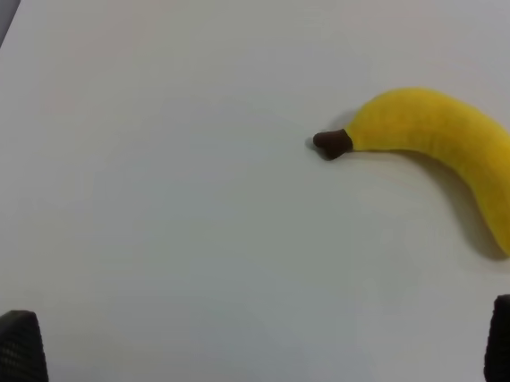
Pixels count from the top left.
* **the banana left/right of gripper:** Right
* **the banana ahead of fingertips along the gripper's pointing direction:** 12 inches
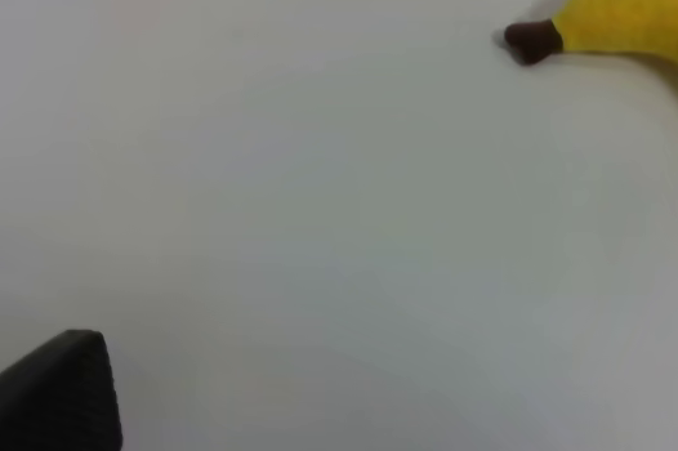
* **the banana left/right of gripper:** Right
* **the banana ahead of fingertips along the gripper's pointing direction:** 12 inches
